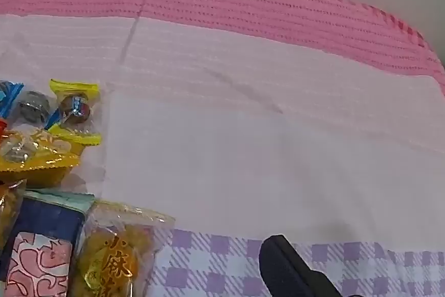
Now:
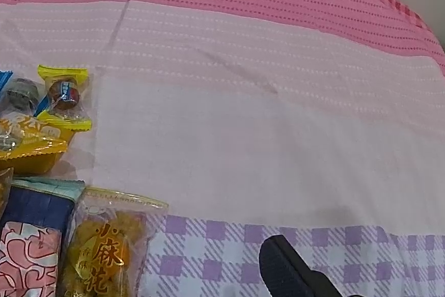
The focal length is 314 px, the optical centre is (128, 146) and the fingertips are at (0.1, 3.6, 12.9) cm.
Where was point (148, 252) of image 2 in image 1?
[154, 265]
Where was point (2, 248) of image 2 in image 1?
[15, 257]
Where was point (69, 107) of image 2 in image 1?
[80, 122]
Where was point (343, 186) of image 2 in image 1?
[343, 202]
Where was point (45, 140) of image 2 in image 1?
[57, 153]
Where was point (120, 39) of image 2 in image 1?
[130, 56]
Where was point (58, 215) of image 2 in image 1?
[68, 227]
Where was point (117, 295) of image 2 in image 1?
out of view
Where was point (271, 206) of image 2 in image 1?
[272, 222]
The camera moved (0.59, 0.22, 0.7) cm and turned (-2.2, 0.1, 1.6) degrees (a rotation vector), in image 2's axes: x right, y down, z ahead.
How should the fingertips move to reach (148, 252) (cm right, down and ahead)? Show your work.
Same point in image 1: (154, 265)
Lens distortion: small
Corrected for the turn = (154, 265) rotated by (2.2, -0.1, -1.6) degrees = (156, 251)
Parallax in x = 156 - 148 = 8 px, too small to triangulate
Estimated depth ≈ 17.6 cm
Right of the camera ≈ 1.2 cm
Down from the camera ≈ 6.2 cm
Offset = (right, down, depth) - fingertips = (1.2, 6.2, 17.6) - (0.1, 3.6, 12.9) = (1.1, 2.6, 4.7) cm
Is that point where the fingertips would close? no
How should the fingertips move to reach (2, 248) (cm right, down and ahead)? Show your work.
Same point in image 1: (15, 257)
Lens distortion: too large to triangulate
Estimated depth ≈ 14.2 cm
Right of the camera ≈ -6.3 cm
Down from the camera ≈ 5.1 cm
Offset = (right, down, depth) - fingertips = (-6.3, 5.1, 14.2) - (0.1, 3.6, 12.9) = (-6.4, 1.5, 1.3) cm
Is that point where the fingertips would close? no
